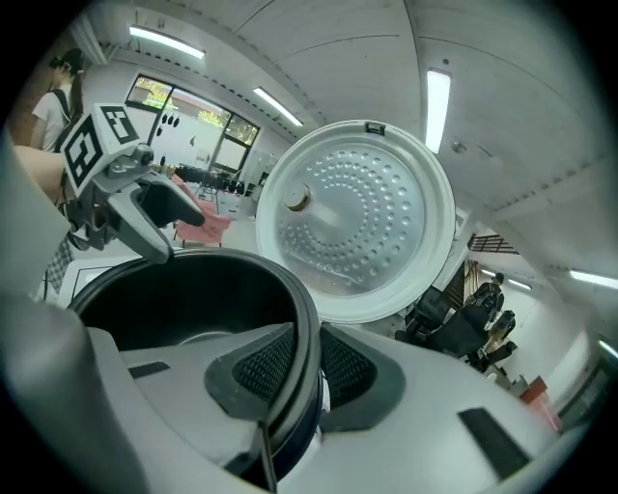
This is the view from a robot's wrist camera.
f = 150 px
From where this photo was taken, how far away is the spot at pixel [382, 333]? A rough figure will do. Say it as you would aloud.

one hundred ninety-six centimetres

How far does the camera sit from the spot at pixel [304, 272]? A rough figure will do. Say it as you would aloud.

nineteen centimetres

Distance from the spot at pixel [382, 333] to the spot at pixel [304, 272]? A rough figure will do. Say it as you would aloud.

two hundred forty-four centimetres

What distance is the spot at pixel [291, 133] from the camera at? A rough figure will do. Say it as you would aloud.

three hundred ninety-one centimetres

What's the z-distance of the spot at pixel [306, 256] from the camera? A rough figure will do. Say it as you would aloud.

twenty-one centimetres

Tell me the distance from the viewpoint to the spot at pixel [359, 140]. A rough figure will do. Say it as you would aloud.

sixteen centimetres

